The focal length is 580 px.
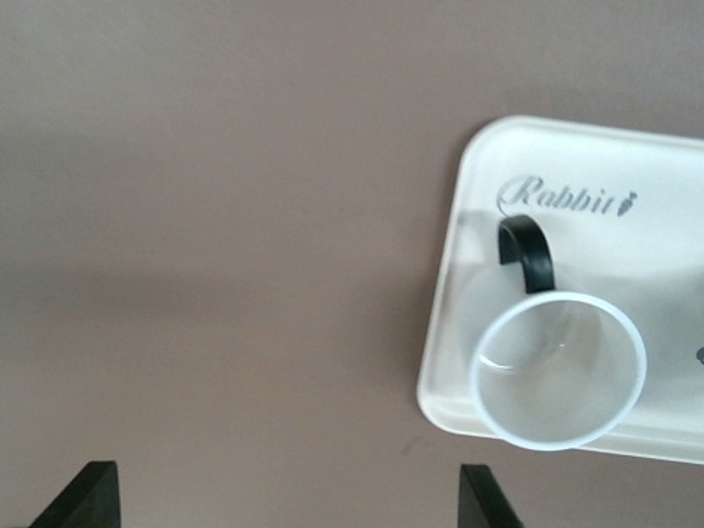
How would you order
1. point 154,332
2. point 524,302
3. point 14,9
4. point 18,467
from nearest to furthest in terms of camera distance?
1. point 524,302
2. point 14,9
3. point 154,332
4. point 18,467

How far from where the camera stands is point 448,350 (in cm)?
40.1

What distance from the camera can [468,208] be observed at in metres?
0.38

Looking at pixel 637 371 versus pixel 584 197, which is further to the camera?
pixel 584 197

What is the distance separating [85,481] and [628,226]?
0.35 metres

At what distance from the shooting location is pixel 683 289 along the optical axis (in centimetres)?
39.2

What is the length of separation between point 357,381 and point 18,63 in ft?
1.00

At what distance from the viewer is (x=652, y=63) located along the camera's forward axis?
1.166 feet

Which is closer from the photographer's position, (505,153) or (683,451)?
(505,153)

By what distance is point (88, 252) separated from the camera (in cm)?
38.6

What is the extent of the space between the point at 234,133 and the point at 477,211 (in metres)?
0.16

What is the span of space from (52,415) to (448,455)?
0.30 meters

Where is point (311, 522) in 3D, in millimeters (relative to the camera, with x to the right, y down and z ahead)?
(-32, 205, 449)

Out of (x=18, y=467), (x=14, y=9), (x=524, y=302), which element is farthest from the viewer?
(x=18, y=467)

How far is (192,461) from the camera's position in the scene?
1.422 ft

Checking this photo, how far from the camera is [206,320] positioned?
40.1 centimetres

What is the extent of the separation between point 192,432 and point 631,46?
0.39 m

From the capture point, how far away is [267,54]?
0.35 m

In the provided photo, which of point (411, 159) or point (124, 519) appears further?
point (124, 519)

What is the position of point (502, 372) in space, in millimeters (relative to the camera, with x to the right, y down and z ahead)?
(104, 75, 403)

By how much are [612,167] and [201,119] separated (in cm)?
26.0

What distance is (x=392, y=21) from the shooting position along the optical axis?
348mm

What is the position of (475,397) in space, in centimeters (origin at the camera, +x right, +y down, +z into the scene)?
(6.8, 7.4, 31.8)
